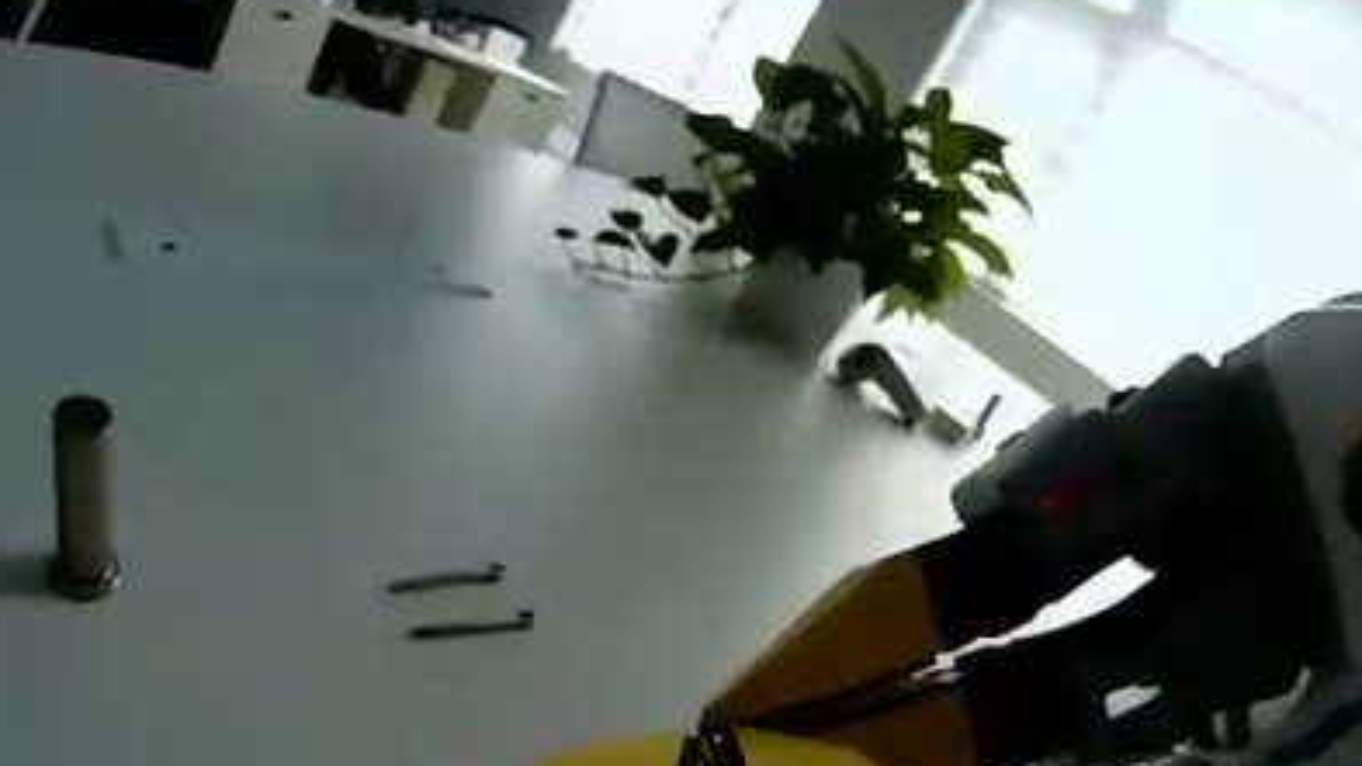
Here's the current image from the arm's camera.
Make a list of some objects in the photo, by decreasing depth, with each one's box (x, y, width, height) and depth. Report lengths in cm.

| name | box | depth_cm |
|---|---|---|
| green potted plant | [593, 42, 436, 312] | 78.4 |
| metal cylinder | [49, 395, 69, 205] | 16.6 |

